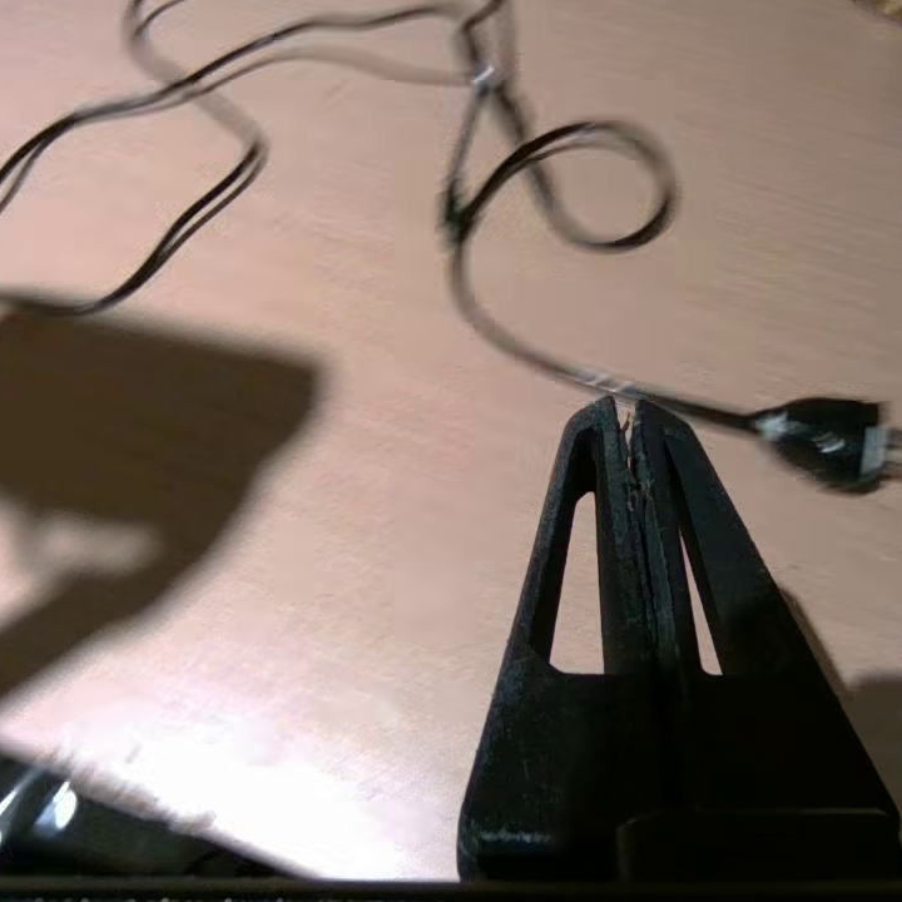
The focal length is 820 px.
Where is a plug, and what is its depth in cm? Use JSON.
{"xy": [824, 434], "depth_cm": 29.8}
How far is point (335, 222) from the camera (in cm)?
34.6
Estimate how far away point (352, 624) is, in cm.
26.7
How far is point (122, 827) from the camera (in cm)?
24.0
